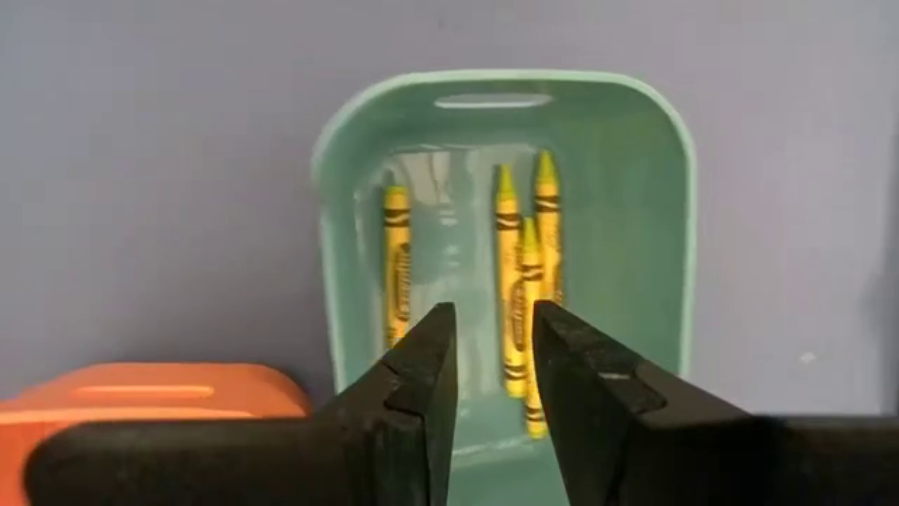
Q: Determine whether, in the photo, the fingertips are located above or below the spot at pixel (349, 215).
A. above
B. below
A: B
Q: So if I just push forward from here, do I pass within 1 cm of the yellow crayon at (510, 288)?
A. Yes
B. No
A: B
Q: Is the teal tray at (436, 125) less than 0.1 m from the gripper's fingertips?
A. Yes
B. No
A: A
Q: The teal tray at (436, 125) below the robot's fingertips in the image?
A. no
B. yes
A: A
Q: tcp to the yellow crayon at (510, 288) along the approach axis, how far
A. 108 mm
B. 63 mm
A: B
